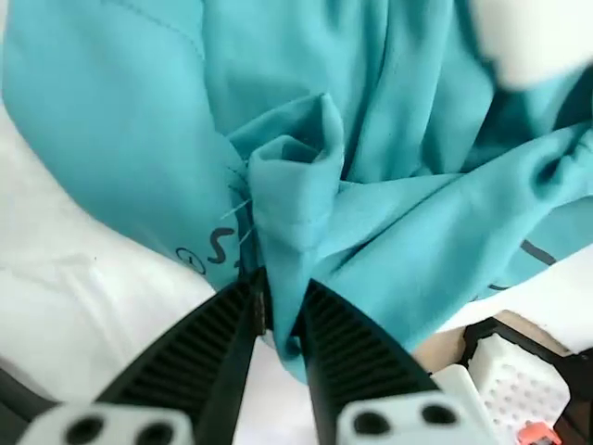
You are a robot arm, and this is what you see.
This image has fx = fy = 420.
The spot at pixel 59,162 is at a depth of 14 cm.
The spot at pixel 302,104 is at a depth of 14 cm.
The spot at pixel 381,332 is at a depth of 10 cm.
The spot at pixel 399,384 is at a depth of 8 cm.
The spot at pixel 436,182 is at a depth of 15 cm.
